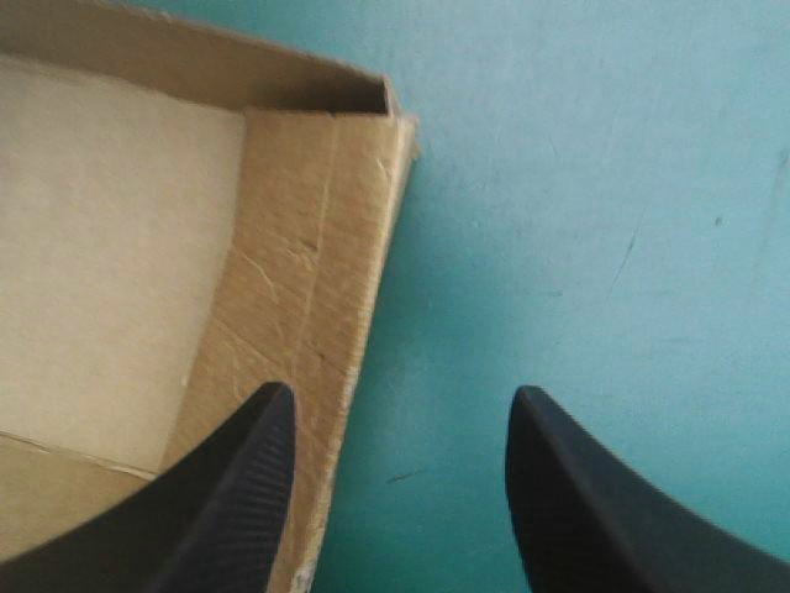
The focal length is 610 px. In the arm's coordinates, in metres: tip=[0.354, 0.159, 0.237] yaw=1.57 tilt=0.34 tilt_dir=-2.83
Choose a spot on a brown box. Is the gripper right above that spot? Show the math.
Brown box: at (125, 247)
Where the gripper would land: (431, 327)
Offset right in the picture ≈ -0.137 m
Offset up in the picture ≈ 0.032 m
Picture right, in the arm's axes = (cos(yaw), sin(yaw)) = (cos(1.57), sin(1.57)) = (0.001, 1.000)
Picture up, in the arm's axes = (-sin(yaw), cos(yaw)) = (-1.000, 0.001)
Move = offset right × picture right + offset up × picture up = -0.137 × (0.001, 1.000) + 0.032 × (-1.000, 0.001) = (-0.032, -0.137) m
Goal = tip + move = (0.354, 0.159) + (-0.032, -0.137) = (0.322, 0.022) m
Length of the move = √((-0.032)² + (-0.137)²) = 0.141 m
Lined up (within 0.02 m)? 0.141 ≥ 0.02, so no
